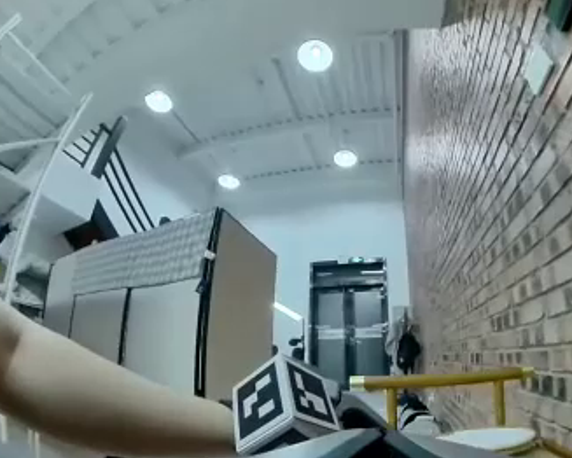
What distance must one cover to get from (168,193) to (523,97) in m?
6.128

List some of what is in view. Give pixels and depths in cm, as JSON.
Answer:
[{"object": "slipper", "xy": [495, 439], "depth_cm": 22.7}]

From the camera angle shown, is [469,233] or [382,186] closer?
[469,233]

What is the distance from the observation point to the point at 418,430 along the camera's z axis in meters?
1.123

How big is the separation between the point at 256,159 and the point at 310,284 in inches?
122.74

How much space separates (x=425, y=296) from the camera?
93.30 inches

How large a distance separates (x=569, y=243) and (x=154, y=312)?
6.962 ft

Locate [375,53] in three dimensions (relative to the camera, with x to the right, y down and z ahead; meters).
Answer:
(1.205, -2.942, 4.026)

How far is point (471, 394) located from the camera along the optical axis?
0.797 meters

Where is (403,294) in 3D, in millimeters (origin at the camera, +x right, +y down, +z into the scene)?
(2284, 1262, 4801)

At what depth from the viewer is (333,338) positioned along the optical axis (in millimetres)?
5097

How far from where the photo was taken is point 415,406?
1479 mm

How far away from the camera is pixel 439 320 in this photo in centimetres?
160.3

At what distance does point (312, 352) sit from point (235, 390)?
5475 mm

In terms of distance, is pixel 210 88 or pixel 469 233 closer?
pixel 469 233

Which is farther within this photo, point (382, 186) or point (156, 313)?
point (382, 186)

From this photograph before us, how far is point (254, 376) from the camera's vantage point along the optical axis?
216 millimetres

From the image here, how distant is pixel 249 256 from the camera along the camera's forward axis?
2.115 metres
